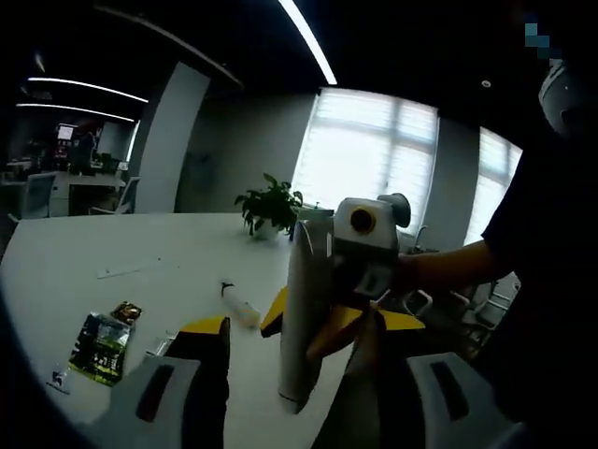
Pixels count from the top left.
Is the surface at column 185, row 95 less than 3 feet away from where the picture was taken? No.
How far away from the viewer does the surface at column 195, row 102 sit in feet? Roughly 7.9 feet.
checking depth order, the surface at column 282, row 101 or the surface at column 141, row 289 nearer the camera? The surface at column 141, row 289.
